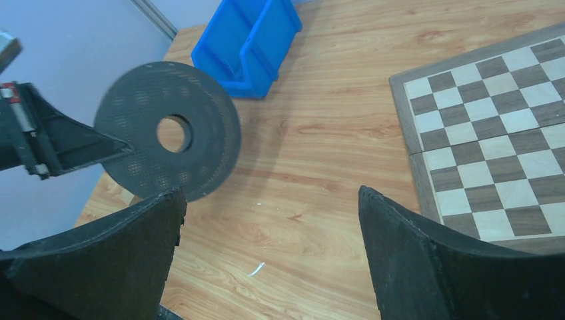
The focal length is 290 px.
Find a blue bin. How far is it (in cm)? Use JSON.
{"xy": [265, 35], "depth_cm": 55.8}
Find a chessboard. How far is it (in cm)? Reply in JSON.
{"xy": [479, 103], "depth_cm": 37.1}
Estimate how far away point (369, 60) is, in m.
0.516
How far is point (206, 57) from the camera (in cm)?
62.0
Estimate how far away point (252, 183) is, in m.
0.516
